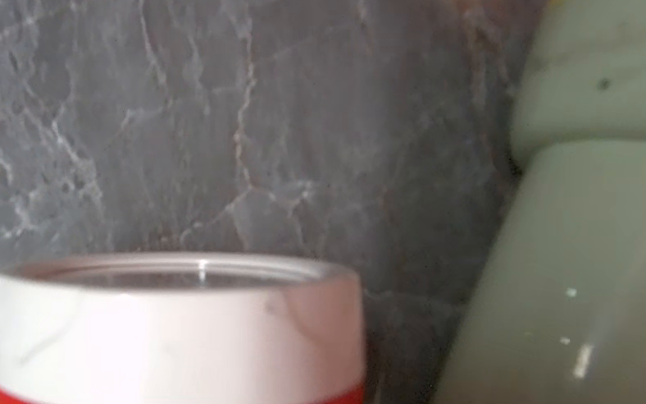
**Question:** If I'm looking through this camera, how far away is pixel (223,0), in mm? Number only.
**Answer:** 111

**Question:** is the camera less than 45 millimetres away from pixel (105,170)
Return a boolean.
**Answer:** false

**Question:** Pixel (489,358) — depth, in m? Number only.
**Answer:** 0.094

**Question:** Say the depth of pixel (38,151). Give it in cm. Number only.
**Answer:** 9.4

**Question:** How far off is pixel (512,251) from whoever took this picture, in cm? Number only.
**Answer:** 9.9

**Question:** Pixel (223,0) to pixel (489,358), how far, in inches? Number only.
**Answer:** 3.0

